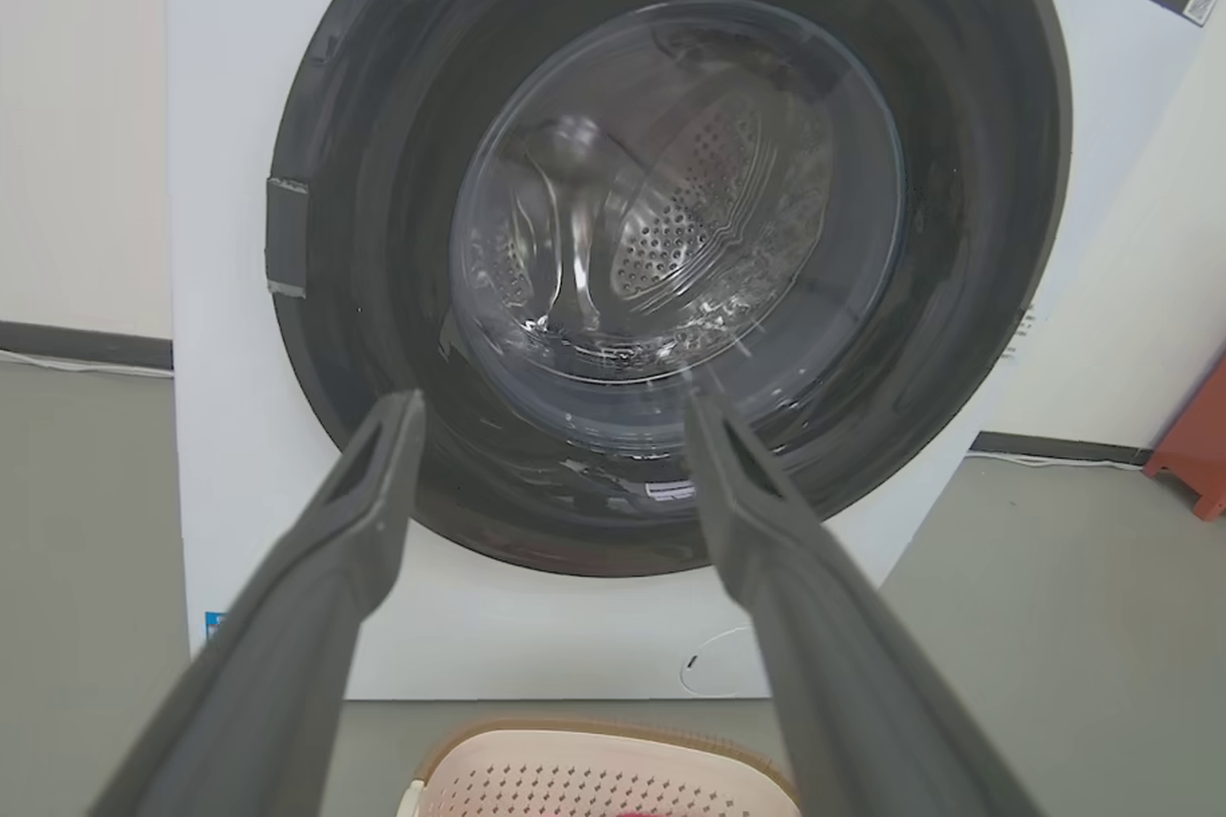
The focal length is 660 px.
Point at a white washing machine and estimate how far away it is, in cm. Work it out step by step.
Location: (703, 107)
Edge pixels: (175, 275), (1069, 275)
Apparent span = 1069 - 175 = 894 px
Physical span ≈ 59.9 cm
Depth = focal length × physical span / apparent span = 660 × 59.9 / 894 = 44.2 cm
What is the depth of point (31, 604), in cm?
62.2
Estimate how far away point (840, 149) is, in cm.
44.0
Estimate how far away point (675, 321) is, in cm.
49.5
